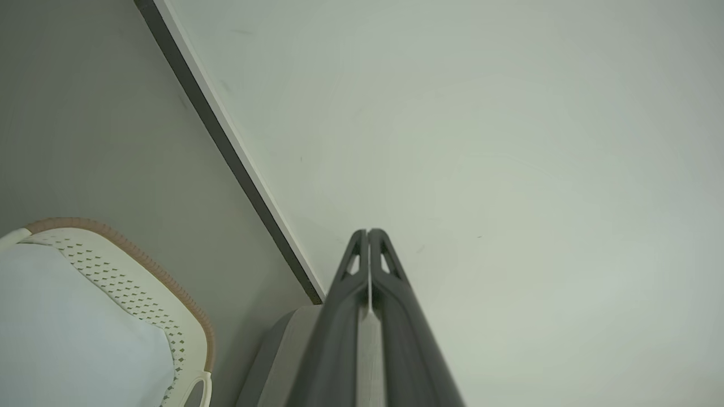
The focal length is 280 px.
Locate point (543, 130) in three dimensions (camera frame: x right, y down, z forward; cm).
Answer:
(38.2, -18.2, 57.7)

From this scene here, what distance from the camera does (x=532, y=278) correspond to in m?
0.815

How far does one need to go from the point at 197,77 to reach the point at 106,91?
0.593 ft

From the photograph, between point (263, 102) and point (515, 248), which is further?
point (515, 248)

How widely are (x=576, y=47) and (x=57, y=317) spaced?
2.916 feet

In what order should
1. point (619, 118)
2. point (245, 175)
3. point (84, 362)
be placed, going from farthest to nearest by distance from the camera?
point (245, 175) → point (619, 118) → point (84, 362)

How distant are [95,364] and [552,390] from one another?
1.544 meters

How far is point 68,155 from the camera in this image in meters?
0.387

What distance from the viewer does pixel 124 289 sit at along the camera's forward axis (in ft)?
1.203

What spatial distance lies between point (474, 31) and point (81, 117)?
67.6cm

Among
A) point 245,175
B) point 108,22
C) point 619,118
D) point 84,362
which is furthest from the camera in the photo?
point 245,175

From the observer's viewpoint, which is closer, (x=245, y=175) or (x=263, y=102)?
(x=263, y=102)

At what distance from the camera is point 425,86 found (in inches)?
21.93

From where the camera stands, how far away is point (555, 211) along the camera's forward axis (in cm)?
68.1

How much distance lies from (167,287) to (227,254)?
1.016 feet

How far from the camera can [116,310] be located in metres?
0.377

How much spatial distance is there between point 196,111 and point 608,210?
1.018 metres

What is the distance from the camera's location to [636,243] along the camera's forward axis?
2.303 feet

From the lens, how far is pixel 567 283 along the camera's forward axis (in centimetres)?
80.8

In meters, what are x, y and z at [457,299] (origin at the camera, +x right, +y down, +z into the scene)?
(0.311, 0.274, 0.906)

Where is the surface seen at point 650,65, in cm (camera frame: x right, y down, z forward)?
(53.5, -28.3, 48.2)

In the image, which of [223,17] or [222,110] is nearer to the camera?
[223,17]

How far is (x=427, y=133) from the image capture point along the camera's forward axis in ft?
2.007
